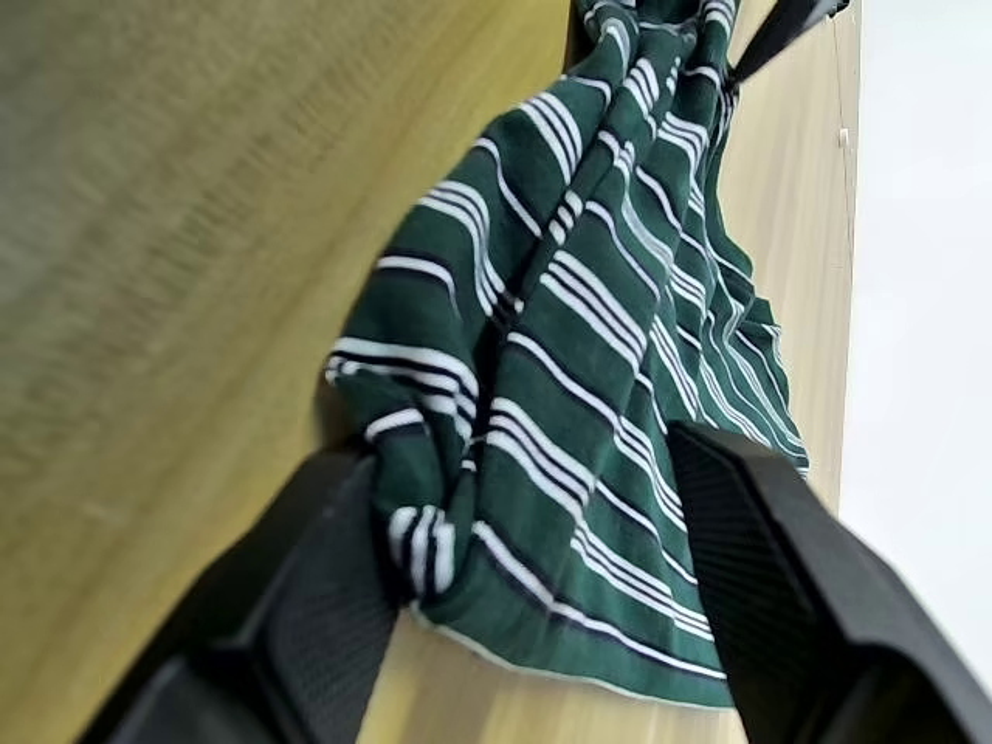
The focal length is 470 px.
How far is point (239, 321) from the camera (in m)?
0.08
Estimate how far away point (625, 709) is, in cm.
18.1
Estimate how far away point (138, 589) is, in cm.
7.6
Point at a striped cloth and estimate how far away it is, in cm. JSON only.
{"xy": [560, 306], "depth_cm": 11.1}
